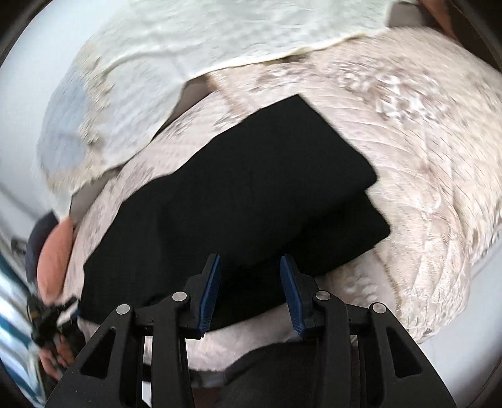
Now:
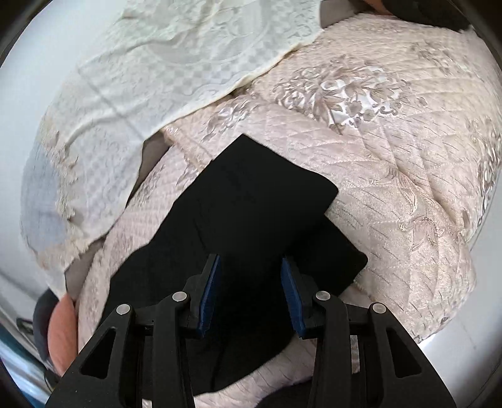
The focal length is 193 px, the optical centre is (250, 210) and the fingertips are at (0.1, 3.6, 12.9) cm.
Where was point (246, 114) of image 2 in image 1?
[299, 78]
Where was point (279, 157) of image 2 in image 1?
[325, 124]
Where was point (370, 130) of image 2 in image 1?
[412, 128]
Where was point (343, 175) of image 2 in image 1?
[382, 153]
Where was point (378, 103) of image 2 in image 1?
[425, 108]
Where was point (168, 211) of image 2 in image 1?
[199, 147]
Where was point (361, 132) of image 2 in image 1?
[404, 128]
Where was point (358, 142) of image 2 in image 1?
[400, 134]
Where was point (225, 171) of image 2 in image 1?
[270, 125]
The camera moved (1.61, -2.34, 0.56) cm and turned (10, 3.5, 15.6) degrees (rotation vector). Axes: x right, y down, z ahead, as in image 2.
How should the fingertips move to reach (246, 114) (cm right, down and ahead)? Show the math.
In image 1: (299, 78)
Lens distortion: too large to triangulate
Depth by eye: about 29.2 cm
Right of the camera: about -0.6 cm
Down from the camera: about -16.0 cm
From the fingertips = (right, down, depth) - fingertips = (-0.6, -16.0, 29.2) - (0.1, 3.6, 12.9) = (-0.7, -19.6, 16.3) cm
Would closing now pinch that exact spot? no
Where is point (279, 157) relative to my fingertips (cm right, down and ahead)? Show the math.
In image 1: (325, 124)
Lens distortion: too large to triangulate
Depth by eye: about 17.9 cm
Right of the camera: about 2.8 cm
Down from the camera: about -5.1 cm
From the fingertips = (right, down, depth) - fingertips = (2.8, -5.1, 17.9) - (0.1, 3.6, 12.9) = (2.7, -8.7, 5.0) cm
Would closing now pinch that exact spot? no
